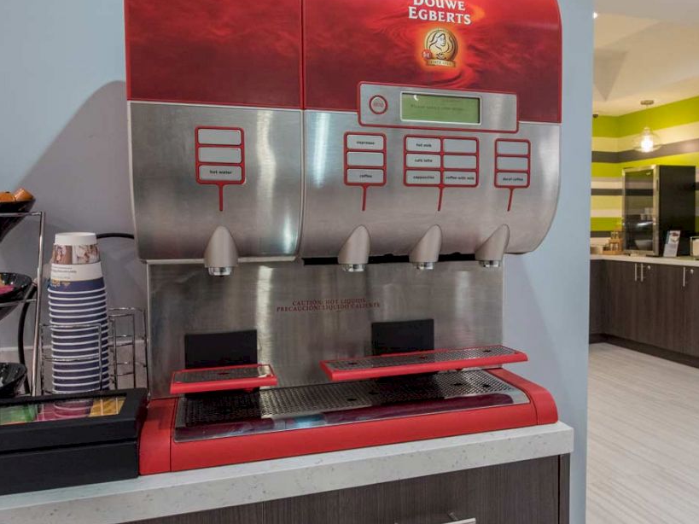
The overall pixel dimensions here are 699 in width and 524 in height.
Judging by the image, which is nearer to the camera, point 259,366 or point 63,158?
point 259,366

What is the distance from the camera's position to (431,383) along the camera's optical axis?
50.3 inches

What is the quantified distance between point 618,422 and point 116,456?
11.7ft

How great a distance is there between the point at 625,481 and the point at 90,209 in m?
2.73

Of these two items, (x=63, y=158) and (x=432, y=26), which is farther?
(x=63, y=158)

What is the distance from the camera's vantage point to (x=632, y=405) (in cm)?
408

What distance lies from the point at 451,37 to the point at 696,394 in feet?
13.8

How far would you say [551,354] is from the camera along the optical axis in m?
1.75

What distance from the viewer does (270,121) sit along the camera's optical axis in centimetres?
106

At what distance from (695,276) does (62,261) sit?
16.9 feet

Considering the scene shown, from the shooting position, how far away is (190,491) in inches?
37.6

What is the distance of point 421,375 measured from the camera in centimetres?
136

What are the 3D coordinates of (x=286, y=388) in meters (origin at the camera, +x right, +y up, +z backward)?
(-0.13, -0.27, -1.31)

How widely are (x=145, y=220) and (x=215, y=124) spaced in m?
0.20

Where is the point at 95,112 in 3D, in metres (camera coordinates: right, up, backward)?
(-0.58, 0.34, -1.43)

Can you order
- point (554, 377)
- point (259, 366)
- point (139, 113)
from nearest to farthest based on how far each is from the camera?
point (139, 113), point (259, 366), point (554, 377)

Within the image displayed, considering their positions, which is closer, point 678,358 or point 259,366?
point 259,366

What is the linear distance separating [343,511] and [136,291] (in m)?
0.75

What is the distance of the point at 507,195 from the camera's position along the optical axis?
1196 millimetres

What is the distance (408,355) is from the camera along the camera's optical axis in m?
1.27

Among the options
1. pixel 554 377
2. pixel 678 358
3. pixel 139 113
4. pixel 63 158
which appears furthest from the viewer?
pixel 678 358

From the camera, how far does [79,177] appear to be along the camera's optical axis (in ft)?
4.69

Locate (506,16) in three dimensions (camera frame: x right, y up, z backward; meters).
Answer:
(0.31, 0.48, -1.16)
